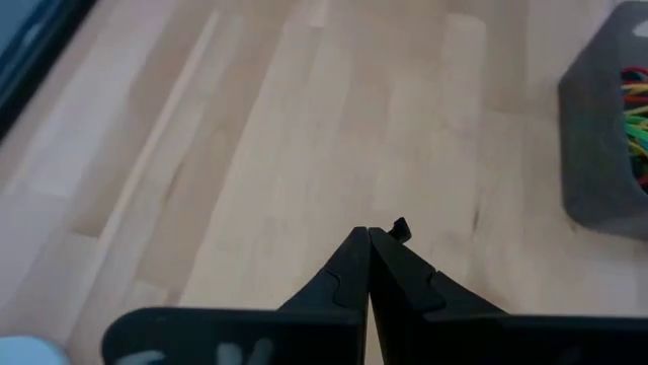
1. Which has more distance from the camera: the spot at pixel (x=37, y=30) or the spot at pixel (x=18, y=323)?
The spot at pixel (x=37, y=30).
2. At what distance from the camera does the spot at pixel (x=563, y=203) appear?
Around 30.3cm.
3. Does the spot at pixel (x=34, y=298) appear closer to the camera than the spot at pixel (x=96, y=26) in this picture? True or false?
True.
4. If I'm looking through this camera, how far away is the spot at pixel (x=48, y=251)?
Around 29.3cm.
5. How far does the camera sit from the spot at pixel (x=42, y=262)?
Around 28.9cm.
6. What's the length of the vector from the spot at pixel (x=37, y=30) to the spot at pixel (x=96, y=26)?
Around 5.7cm.
